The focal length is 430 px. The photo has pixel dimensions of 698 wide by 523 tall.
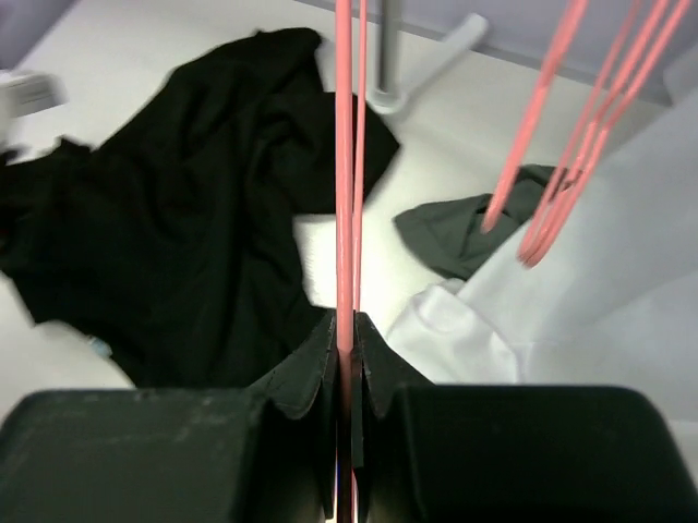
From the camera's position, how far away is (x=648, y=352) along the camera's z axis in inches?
9.18

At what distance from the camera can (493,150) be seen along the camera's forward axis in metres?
0.524

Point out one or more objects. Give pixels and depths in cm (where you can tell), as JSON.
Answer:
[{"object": "t-shirt", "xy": [197, 218], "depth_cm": 51.3}, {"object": "hanger wire", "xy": [346, 163]}]

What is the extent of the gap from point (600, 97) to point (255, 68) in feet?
1.476

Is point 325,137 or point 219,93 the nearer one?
point 325,137

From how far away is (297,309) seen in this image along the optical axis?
0.456 m

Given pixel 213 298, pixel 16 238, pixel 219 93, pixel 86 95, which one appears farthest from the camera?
pixel 86 95

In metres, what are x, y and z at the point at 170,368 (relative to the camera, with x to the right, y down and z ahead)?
(-0.183, 0.114, 0.448)

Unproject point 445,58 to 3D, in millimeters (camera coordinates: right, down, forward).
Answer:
(132, -266, 563)

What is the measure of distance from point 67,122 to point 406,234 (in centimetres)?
50.5

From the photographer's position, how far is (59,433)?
0.032m

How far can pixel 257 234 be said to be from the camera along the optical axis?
0.484 metres

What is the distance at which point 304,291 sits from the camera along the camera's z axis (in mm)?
465

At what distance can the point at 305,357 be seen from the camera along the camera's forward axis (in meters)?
0.099

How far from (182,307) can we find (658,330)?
42.9cm

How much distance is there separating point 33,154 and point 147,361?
0.360 meters

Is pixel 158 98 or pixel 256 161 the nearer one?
pixel 256 161

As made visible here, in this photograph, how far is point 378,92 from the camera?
1.695ft
